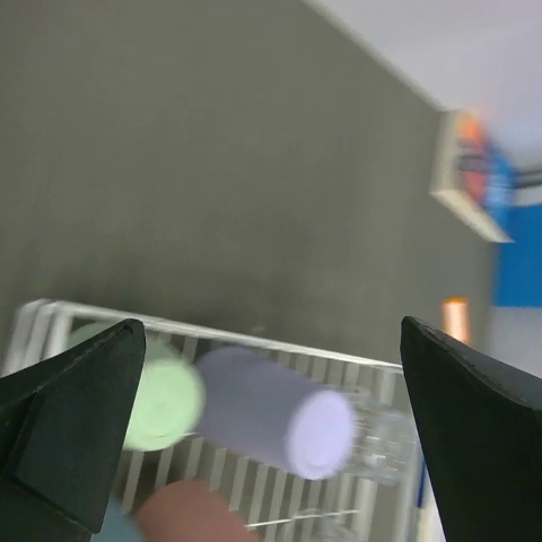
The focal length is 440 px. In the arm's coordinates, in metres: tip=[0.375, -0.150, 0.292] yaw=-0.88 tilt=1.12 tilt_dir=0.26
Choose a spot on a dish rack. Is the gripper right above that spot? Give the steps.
Dish rack: pixel (268, 496)
Spot straight below the gripper: (66, 318)
Offset right in the picture: about 0.217 m
Offset up in the picture: about -0.196 m
Picture right, in the arm's axes = (cos(yaw), sin(yaw)) = (cos(-0.88), sin(-0.88)) = (0.637, -0.771)
Picture up, in the arm's axes = (-sin(yaw), cos(yaw)) = (0.771, 0.637)
Move = offset right * picture right + offset up * picture up = 0.217 * (0.637, -0.771) + (-0.196) * (0.771, 0.637) = (-0.013, -0.292) m
Goal = tip + move = (0.375, -0.150) + (-0.013, -0.292) = (0.362, -0.442) m
Distance to move = sqrt((-0.013)^2 + (-0.292)^2) = 0.292 m
Lined up (within 0.02 m)? 0.292 >= 0.02, so no
